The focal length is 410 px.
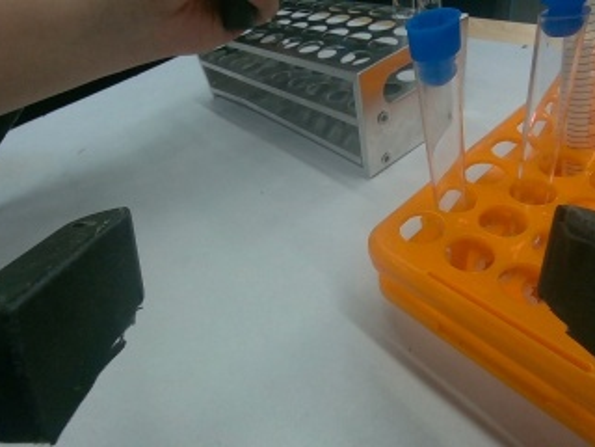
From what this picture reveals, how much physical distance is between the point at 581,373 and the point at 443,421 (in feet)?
0.20

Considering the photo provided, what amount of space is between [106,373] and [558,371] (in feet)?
0.66

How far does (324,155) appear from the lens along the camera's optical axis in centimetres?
30.8

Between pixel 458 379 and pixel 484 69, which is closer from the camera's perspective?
pixel 458 379

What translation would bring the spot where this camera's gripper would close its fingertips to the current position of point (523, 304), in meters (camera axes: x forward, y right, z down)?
(0.019, 0.062, 0.020)

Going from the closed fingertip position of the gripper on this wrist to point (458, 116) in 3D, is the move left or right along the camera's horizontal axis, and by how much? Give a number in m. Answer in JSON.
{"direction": "right", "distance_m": 0.046}

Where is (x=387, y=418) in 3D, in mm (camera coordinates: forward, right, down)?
(161, 36, 78)

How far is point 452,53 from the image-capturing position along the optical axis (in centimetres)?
12.5

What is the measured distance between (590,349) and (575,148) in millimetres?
136

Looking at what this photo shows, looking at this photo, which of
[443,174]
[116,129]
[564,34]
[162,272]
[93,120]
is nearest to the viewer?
[564,34]

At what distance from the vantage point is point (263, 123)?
14.54 inches

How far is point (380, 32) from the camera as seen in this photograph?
265 mm

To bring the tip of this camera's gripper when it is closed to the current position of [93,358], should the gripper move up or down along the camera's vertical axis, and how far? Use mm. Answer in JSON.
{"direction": "down", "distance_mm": 18}

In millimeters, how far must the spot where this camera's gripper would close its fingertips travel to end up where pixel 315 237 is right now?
134

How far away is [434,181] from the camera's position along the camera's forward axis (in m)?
0.17

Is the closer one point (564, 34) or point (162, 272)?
point (564, 34)

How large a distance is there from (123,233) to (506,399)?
15.3 centimetres

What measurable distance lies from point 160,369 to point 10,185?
0.30 m

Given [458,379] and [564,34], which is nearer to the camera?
[564,34]

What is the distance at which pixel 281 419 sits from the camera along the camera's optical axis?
0.17 meters

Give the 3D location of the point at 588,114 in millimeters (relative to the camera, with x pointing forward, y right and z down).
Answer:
(166, 123, -46)

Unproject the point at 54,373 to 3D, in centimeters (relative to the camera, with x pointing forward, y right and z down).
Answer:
(6.5, -3.8, 2.4)

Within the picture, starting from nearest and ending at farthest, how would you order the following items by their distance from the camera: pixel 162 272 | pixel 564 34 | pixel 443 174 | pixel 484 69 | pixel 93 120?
pixel 564 34
pixel 443 174
pixel 162 272
pixel 484 69
pixel 93 120

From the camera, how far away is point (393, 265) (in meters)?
0.16

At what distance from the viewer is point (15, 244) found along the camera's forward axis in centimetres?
31.5

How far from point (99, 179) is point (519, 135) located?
0.33 metres

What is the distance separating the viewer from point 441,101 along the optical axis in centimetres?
13.7
